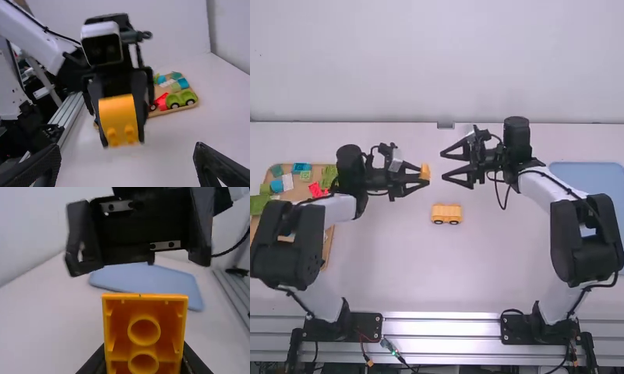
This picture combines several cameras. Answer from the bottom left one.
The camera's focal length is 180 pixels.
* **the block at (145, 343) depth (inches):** 3
